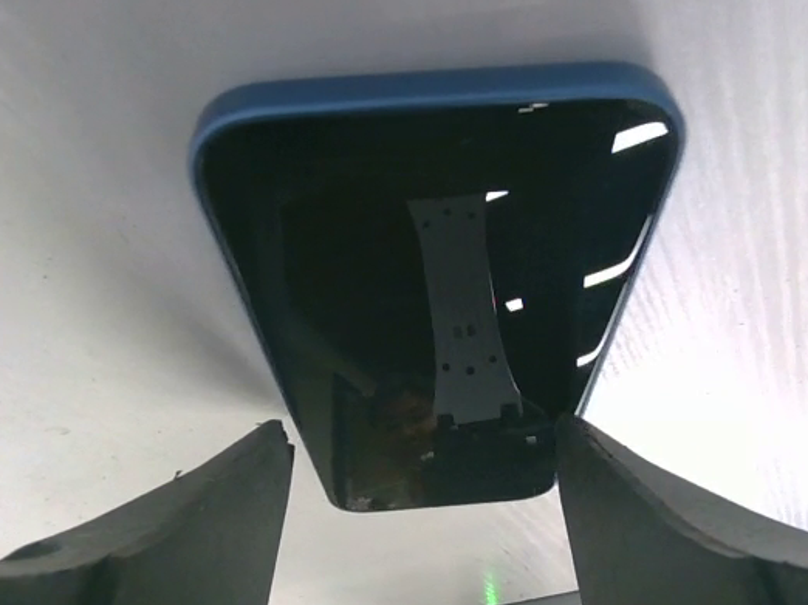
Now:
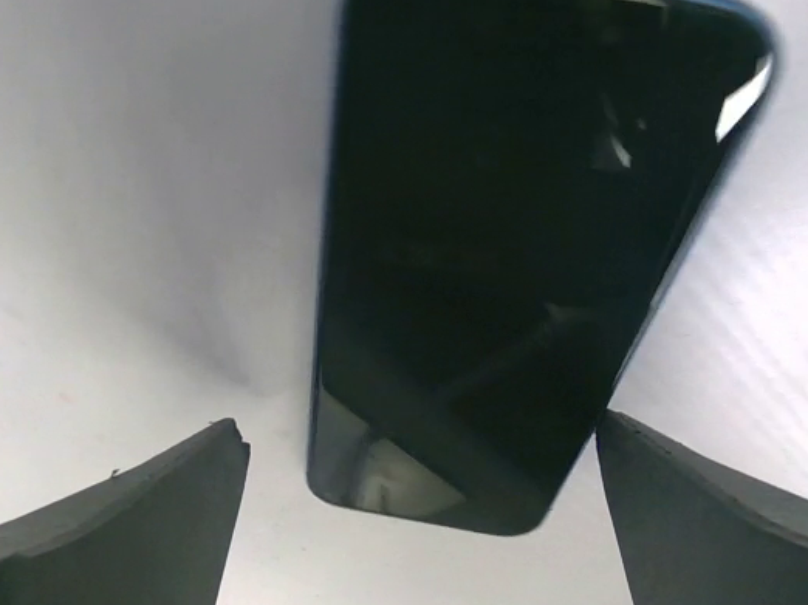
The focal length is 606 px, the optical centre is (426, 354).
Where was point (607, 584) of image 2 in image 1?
[384, 542]
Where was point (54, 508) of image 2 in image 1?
on the gripper
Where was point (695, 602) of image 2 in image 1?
on the gripper
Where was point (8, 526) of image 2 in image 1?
on the gripper
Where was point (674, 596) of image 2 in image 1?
on the gripper
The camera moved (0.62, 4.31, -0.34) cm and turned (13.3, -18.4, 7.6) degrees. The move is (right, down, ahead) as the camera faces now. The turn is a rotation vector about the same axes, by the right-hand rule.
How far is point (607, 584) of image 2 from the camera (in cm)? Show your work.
Match in image 1: (384, 542)
Lens distortion: small
Corrected for the turn = (384, 542) rotated by (-13.3, 18.4, -7.6) degrees = (629, 714)
Disparity in y = 714 − 584 = 130 px
Pixels from centre = 714 − 354 = 360 px
Depth = (focal length × move down − pixels from centre × move ahead) / disparity = (606 × 4.31 − 360 × (-0.34)) / 130 = (2611.86 − (-122.4)) / 130 = 2734.26 / 130 = 21.0 cm
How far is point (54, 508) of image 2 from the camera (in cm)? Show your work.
Match in image 1: it moves with the camera, so can't triangulate
Depth by eye ≈ 9.1 cm
